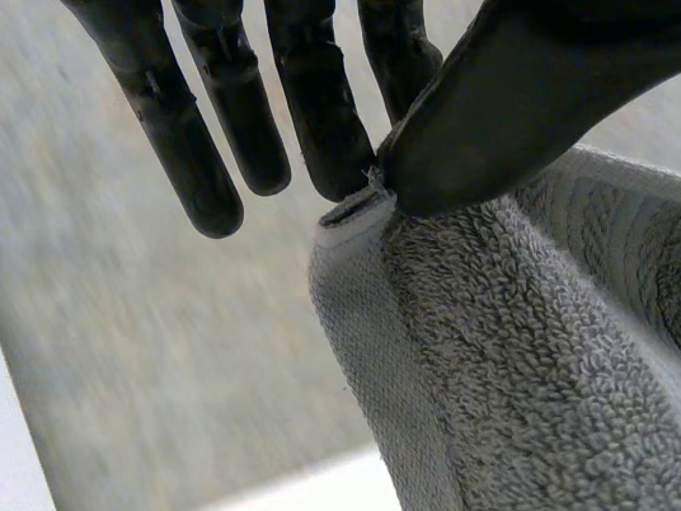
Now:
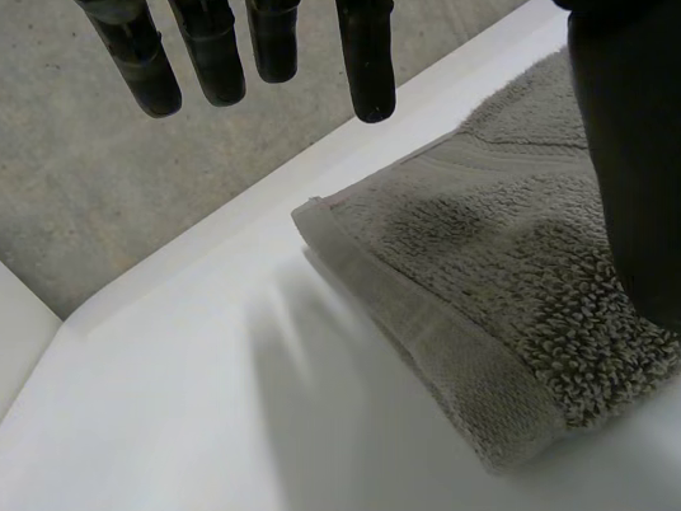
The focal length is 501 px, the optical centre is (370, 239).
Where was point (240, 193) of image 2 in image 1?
[306, 472]
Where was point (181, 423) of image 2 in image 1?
out of view
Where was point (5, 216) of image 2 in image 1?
[76, 440]
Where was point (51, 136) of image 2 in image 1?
[152, 374]
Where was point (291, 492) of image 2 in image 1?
out of view
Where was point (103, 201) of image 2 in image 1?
[172, 447]
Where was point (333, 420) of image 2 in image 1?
out of view
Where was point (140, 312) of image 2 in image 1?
out of view
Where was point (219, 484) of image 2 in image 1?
out of view
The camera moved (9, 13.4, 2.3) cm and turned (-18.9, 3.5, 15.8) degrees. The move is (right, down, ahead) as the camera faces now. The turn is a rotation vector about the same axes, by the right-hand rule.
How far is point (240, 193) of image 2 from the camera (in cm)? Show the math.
Match in image 1: (306, 472)
Lens distortion: small
Corrected for the turn = (306, 472) rotated by (18.9, -3.5, -15.8) degrees = (321, 306)
Shift in y = 306 − 193 = 113 px
Pixels from centre = 306 − 239 = 67 px
Depth = (focal length × move down − pixels from centre × move ahead) / shift = (501 × 13.4 − 67 × 2.3) / 113 = (6713.4 − 154.1) / 113 = 6559.3 / 113 = 58.0 cm
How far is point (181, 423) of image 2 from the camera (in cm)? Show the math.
Match in image 1: out of view, so can't triangulate
Estimated depth ≈ 22.0 cm
